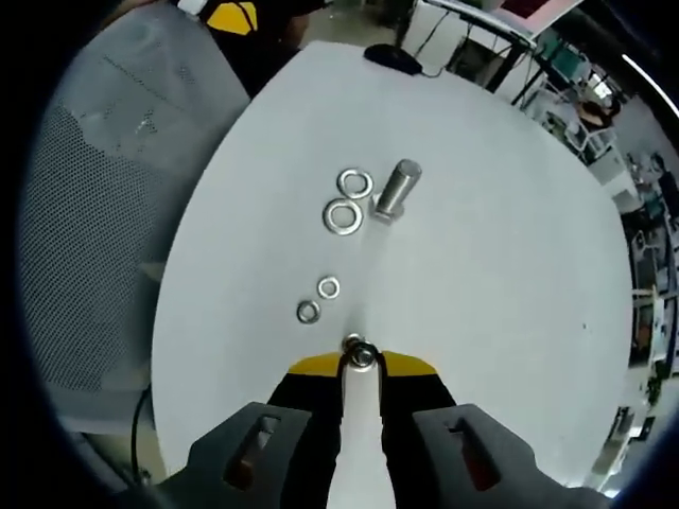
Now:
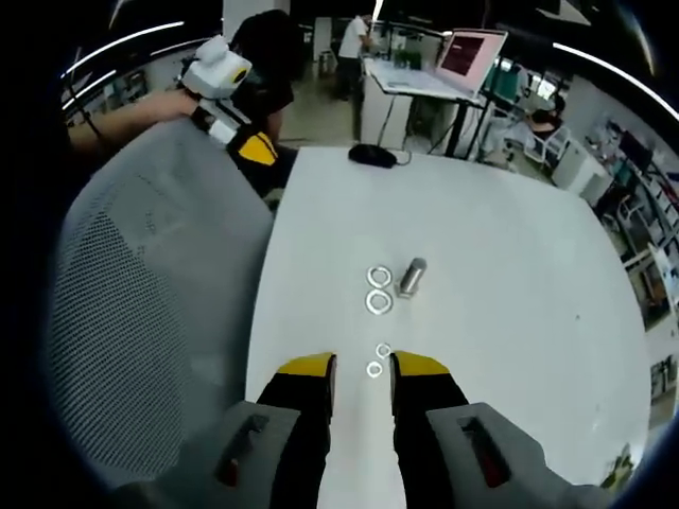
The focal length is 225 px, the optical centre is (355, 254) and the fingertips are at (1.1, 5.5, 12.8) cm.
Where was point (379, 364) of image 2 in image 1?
[318, 306]
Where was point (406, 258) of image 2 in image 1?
[394, 163]
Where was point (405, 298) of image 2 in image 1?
[381, 220]
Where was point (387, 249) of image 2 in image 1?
[376, 156]
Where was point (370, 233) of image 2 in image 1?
[361, 131]
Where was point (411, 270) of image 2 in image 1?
[396, 177]
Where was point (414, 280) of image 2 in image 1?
[398, 195]
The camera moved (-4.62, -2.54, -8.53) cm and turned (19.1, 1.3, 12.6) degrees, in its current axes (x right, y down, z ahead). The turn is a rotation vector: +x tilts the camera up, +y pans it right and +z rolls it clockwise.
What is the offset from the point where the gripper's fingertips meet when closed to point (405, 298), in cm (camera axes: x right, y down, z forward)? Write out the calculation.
Same point in image 1: (381, 220)
Lens distortion: small
Corrected for the turn = (381, 220) rotated by (-19.1, -1.3, -12.6) degrees = (376, 291)
Parallax in x = 376 − 405 = -29 px
Pixels from centre = 376 − 355 = 21 px
Depth = (focal length × move right − pixels from centre × move ahead) / parallax = (225 × (-4.62) − 21 × (-8.53)) / (-29) = (-1039.5 − (-179.13)) / (-29) = -860.37 / (-29) = 29.7 cm
Right of the camera ≈ 6.9 cm
Down from the camera ≈ 6.0 cm
From the fingertips = (right, down, depth) − fingertips = (6.9, 6.0, 29.7) − (1.1, 5.5, 12.8) = (5.8, 0.5, 16.9) cm
Between the fingers? no
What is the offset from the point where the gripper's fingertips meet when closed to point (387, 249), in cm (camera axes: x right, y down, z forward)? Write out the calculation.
Same point in image 1: (376, 156)
Lens distortion: small
Corrected for the turn = (376, 156) rotated by (-19.1, -1.3, -12.6) degrees = (357, 235)
Parallax in x = 357 − 387 = -30 px
Pixels from centre = 357 − 355 = 2 px
Depth = (focal length × move right − pixels from centre × move ahead) / parallax = (225 × (-4.62) − 2 × (-8.53)) / (-30) = (-1039.5 − (-17.06)) / (-30) = -1022.44 / (-30) = 34.1 cm
Right of the camera ≈ 5.0 cm
Down from the camera ≈ -0.7 cm
From the fingertips = (right, down, depth) − fingertips = (5.0, -0.7, 34.1) − (1.1, 5.5, 12.8) = (3.9, -6.2, 21.3) cm
Between the fingers? no
